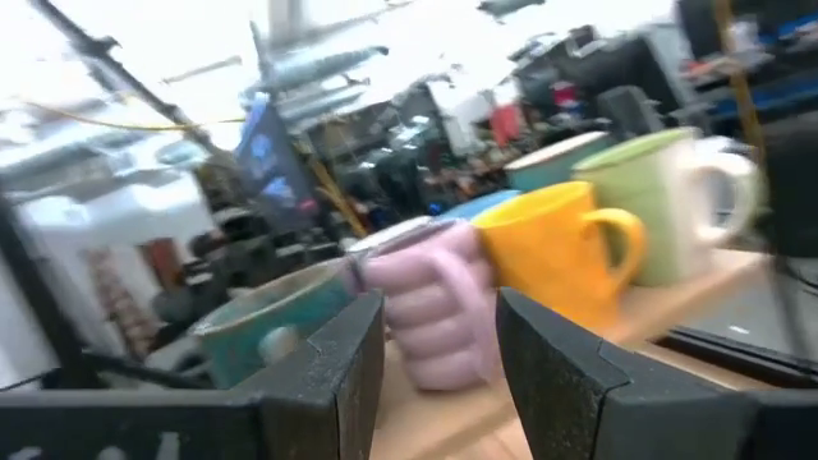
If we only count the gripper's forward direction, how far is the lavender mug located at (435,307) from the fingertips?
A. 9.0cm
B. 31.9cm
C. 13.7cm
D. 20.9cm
C
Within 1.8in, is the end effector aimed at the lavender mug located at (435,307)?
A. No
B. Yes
A
